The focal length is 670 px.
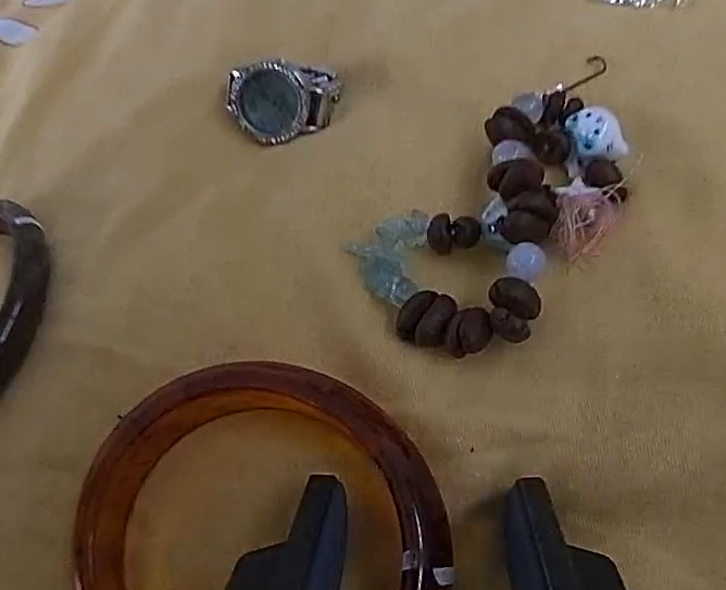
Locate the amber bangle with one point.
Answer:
[423, 522]

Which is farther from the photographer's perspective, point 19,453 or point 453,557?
point 19,453

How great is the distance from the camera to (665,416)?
0.11 meters

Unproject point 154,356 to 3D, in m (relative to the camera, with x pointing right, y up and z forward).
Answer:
(-0.046, -0.013, 0.143)

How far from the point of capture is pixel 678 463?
105mm

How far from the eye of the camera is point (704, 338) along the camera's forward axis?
0.12 m

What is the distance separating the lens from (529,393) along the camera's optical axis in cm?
11.9

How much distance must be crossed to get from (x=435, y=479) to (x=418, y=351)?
26 millimetres

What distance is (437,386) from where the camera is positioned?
0.12 m

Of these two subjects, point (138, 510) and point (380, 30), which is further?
point (380, 30)

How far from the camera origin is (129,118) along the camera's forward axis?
7.57 inches

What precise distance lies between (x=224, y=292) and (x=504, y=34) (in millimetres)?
102

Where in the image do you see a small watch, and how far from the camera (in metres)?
[280, 102], 0.176 metres

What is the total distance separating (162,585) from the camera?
11.8 cm

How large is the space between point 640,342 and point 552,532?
4.4 cm

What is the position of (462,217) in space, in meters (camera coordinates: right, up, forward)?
(0.021, 0.016, 0.138)

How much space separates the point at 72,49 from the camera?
22.7 cm

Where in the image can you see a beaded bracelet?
[509,238]

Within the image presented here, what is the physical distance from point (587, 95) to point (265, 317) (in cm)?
9.3

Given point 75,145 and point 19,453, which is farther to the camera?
point 75,145
